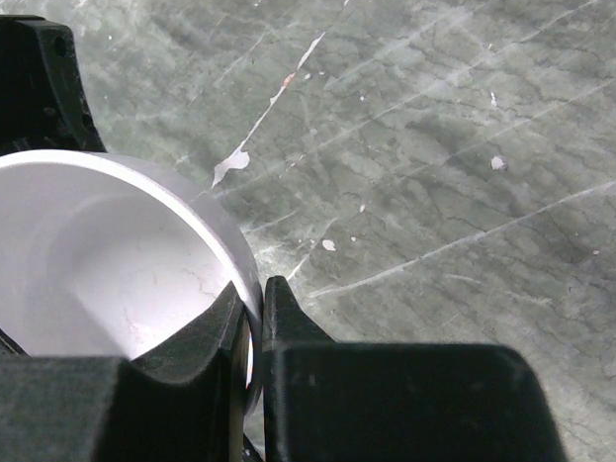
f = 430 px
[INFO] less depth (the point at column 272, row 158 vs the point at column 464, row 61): the point at column 464, row 61
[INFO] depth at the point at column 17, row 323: 150 millimetres
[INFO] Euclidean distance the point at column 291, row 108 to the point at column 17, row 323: 175 millimetres
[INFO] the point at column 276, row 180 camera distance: 258 millimetres
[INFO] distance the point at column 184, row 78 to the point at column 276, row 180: 101 millimetres
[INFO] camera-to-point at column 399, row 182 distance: 226 millimetres
